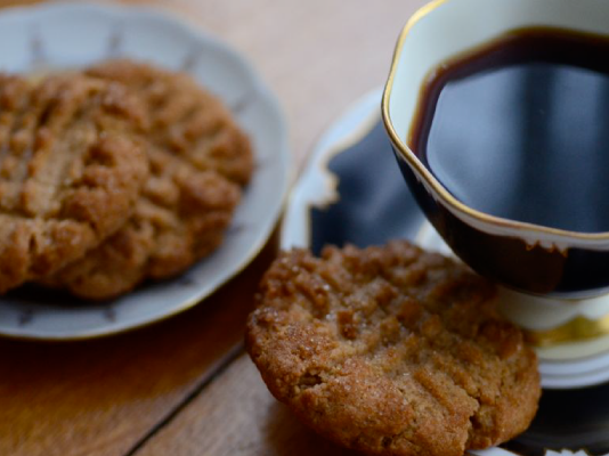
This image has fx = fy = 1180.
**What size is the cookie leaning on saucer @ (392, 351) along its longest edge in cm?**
6.7 cm

